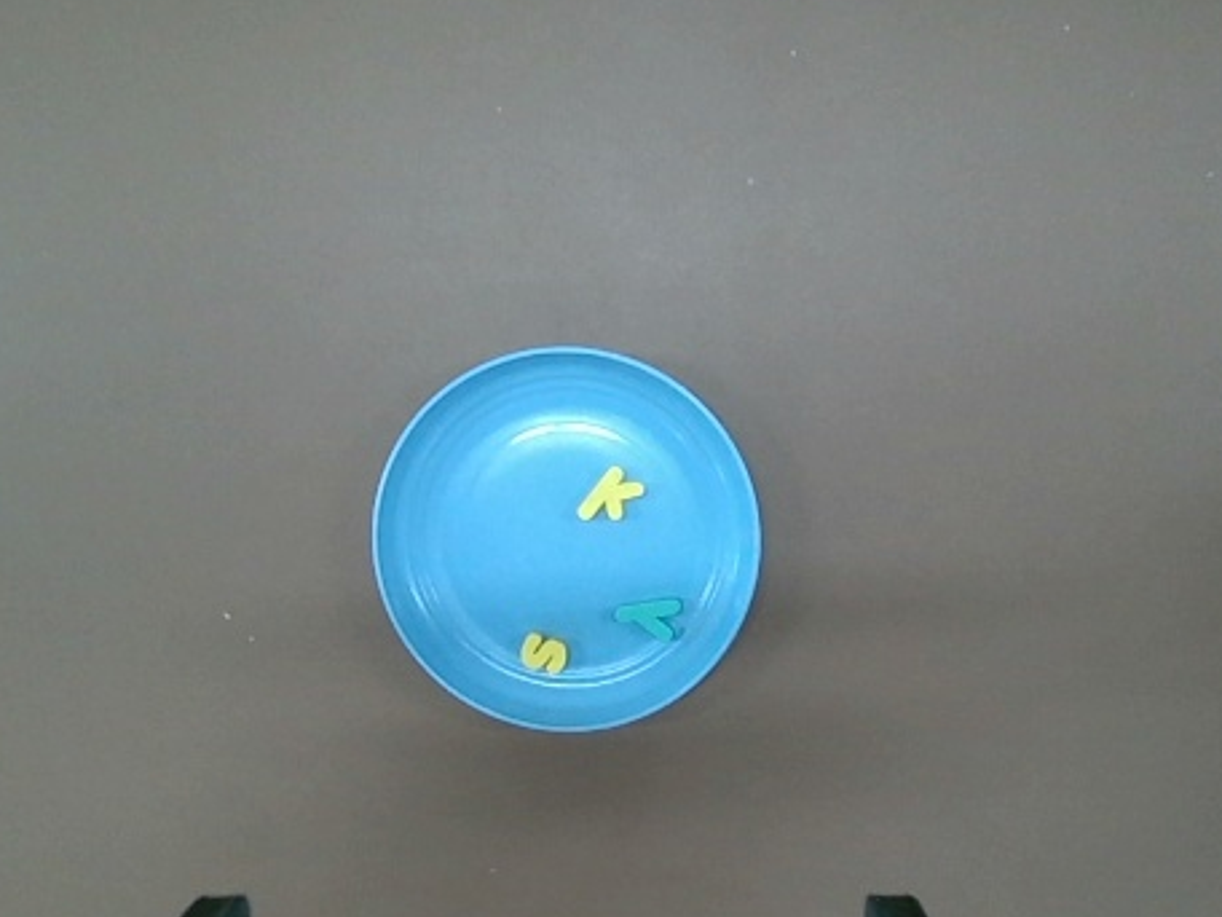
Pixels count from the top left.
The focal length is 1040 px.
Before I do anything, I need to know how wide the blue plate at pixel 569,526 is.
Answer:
19.7 cm
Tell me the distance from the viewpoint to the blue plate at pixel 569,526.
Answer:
54.5 cm
